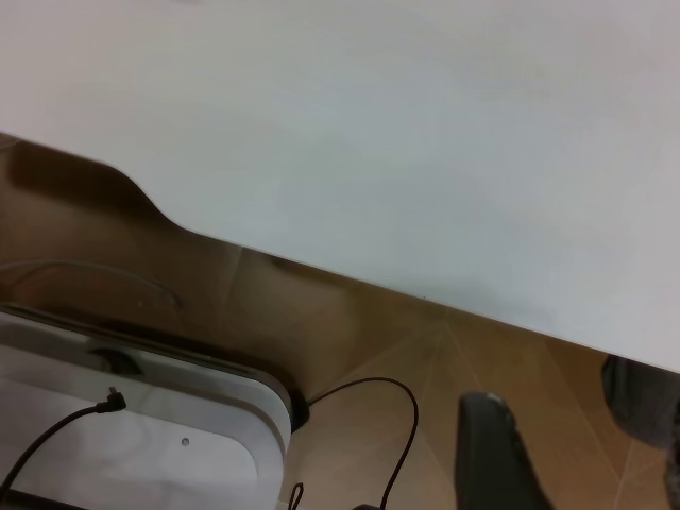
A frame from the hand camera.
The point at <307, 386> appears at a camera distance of one hundred eleven centimetres.
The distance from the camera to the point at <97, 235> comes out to one hundred eight centimetres.
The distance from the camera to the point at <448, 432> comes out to one hundred fourteen centimetres.
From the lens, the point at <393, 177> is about forty-one centimetres away.
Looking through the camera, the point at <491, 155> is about forty-one centimetres away.
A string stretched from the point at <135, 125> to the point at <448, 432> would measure eighty-nine centimetres.
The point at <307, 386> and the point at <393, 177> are seventy-six centimetres apart.
